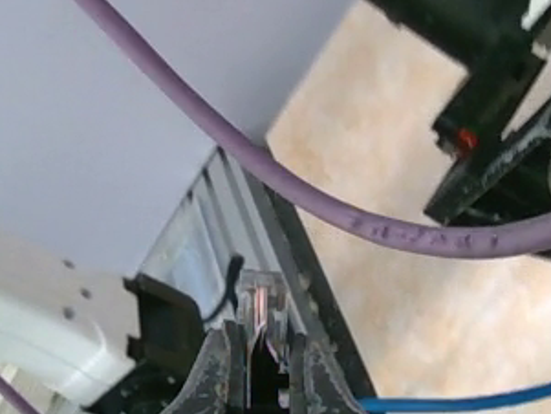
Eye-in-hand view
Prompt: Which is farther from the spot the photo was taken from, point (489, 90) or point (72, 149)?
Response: Point (72, 149)

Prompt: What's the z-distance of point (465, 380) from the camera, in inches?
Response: 16.8 in

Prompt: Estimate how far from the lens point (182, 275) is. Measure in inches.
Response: 29.7 in

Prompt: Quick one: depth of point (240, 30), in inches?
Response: 28.4 in

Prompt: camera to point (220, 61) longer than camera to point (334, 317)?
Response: Yes

